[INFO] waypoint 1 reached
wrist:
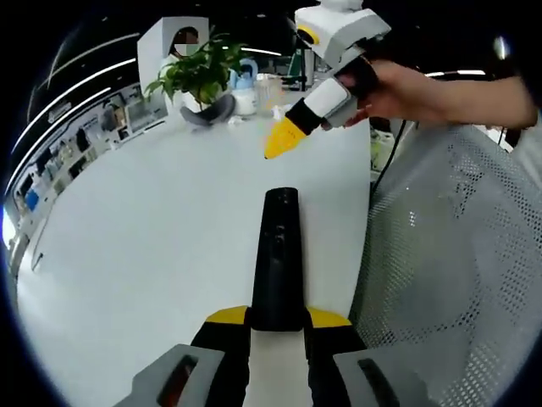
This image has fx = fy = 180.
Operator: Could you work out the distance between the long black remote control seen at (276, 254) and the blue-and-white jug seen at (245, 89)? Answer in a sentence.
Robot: The direct distance between the long black remote control seen at (276, 254) and the blue-and-white jug seen at (245, 89) works out to 54.4cm.
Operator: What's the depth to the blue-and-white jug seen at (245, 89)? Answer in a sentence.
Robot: The distance between the lens and the blue-and-white jug seen at (245, 89) is 44.8cm.
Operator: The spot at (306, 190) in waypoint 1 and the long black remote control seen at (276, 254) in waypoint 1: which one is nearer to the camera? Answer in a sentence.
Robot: Of the long black remote control seen at (276, 254) in waypoint 1 and the spot at (306, 190) in waypoint 1, the one nearer the lens is the long black remote control seen at (276, 254) in waypoint 1.
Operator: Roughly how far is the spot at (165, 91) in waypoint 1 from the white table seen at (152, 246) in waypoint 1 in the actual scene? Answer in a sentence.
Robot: Measured in 3D, the distance from the spot at (165, 91) in waypoint 1 to the white table seen at (152, 246) in waypoint 1 is 54.4cm.
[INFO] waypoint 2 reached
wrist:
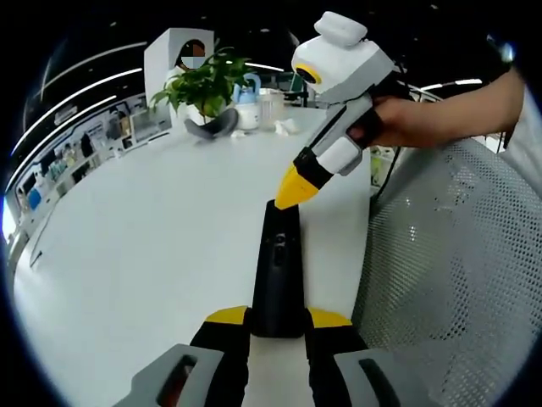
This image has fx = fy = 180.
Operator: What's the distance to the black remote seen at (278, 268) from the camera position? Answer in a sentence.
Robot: The black remote seen at (278, 268) is at a depth of 14.2cm.
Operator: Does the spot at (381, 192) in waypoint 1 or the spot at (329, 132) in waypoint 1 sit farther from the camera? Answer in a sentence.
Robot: Of the spot at (381, 192) in waypoint 1 and the spot at (329, 132) in waypoint 1, the one sitting further away is the spot at (329, 132) in waypoint 1.
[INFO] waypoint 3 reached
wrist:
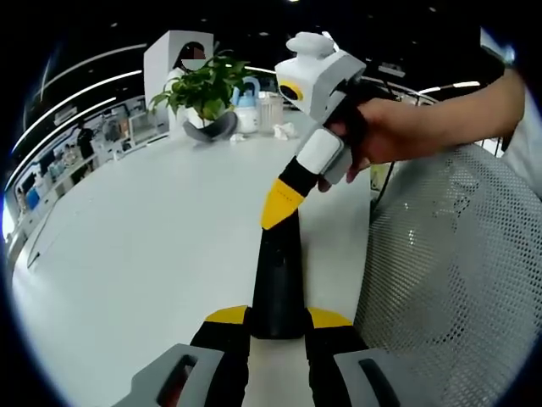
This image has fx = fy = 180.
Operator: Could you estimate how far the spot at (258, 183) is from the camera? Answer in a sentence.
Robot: Relative to the camera, the spot at (258, 183) sits at a depth of 27.6cm.
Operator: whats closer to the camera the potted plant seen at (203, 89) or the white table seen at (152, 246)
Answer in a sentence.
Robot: For the potted plant seen at (203, 89) versus the white table seen at (152, 246), closer to the camera is the white table.
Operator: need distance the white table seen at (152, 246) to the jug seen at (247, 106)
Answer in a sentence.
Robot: The 3D distance between the white table seen at (152, 246) and the jug seen at (247, 106) comes to 51.0cm.
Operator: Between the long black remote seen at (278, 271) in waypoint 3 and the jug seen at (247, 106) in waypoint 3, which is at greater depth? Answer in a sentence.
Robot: Of the long black remote seen at (278, 271) in waypoint 3 and the jug seen at (247, 106) in waypoint 3, the more distant from the viewpoint is the jug.
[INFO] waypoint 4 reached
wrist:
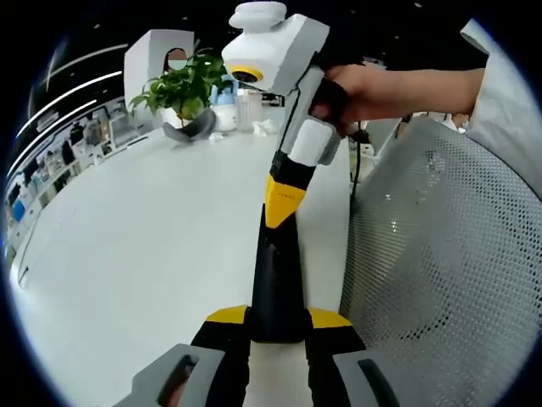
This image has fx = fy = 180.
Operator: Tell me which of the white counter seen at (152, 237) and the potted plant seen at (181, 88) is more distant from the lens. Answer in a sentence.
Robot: Between the white counter seen at (152, 237) and the potted plant seen at (181, 88), the object deeper in the scene is the potted plant.
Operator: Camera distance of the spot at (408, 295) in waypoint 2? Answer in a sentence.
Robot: The spot at (408, 295) in waypoint 2 lies at roughly 11.0cm from the camera.
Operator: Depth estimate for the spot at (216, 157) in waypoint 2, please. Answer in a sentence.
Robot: Seen from the camera, the spot at (216, 157) in waypoint 2 lies at a depth of 36.5cm.
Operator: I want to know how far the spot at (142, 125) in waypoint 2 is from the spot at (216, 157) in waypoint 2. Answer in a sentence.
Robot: A straight line from the spot at (142, 125) in waypoint 2 to the spot at (216, 157) in waypoint 2 would be 256.5cm long.
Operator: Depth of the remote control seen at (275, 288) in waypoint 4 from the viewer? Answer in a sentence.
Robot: From the lens, the remote control seen at (275, 288) in waypoint 4 is about 11.9cm away.
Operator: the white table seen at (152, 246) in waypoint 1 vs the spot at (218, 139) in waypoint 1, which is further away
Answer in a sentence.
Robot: Looking at the white table seen at (152, 246) in waypoint 1 and the spot at (218, 139) in waypoint 1, the one further back is the spot at (218, 139) in waypoint 1.
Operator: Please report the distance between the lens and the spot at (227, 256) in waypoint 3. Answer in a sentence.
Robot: The spot at (227, 256) in waypoint 3 is at a depth of 16.6cm.
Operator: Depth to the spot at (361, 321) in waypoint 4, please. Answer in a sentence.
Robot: Along the camera's viewing axis, the spot at (361, 321) in waypoint 4 is 12.2cm out.
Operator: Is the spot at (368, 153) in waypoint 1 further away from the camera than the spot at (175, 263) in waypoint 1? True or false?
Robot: True.
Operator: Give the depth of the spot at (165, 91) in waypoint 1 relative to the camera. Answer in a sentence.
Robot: Relative to the camera, the spot at (165, 91) in waypoint 1 sits at a depth of 37.8cm.
